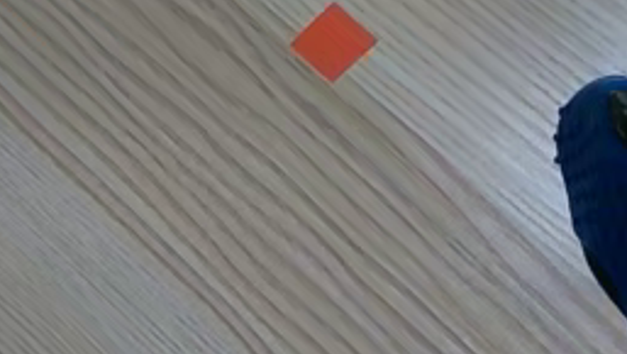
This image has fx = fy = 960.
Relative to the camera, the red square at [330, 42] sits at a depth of 30.0 cm.
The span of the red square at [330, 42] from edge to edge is 1.9 cm.
